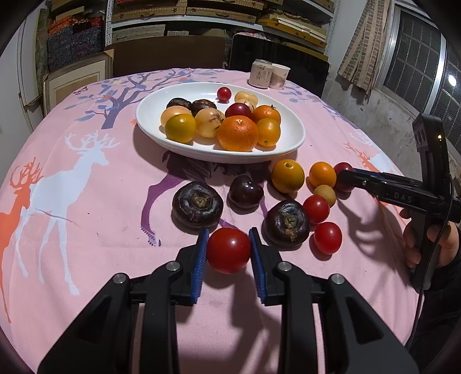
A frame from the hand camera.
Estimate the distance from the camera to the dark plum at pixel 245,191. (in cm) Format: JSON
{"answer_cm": 16.0}
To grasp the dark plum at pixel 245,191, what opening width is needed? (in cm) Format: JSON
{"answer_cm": 3.2}
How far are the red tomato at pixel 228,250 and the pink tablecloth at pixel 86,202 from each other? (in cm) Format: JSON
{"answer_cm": 15.2}
